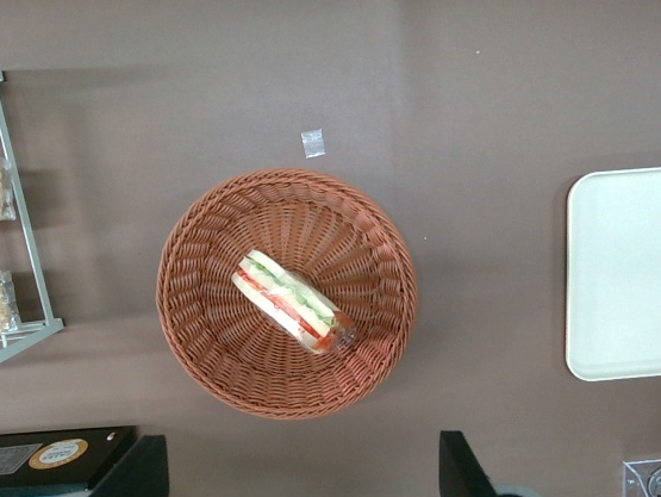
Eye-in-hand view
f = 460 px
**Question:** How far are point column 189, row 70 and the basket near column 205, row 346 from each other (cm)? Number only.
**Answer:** 32.7

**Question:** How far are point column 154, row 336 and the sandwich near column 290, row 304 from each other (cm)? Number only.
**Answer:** 22.2

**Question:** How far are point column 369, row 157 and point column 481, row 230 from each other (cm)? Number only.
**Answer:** 16.4

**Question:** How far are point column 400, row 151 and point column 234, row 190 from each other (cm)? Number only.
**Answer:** 20.2

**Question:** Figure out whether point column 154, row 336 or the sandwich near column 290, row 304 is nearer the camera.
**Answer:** sandwich near column 290, row 304

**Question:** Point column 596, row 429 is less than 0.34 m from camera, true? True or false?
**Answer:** False.

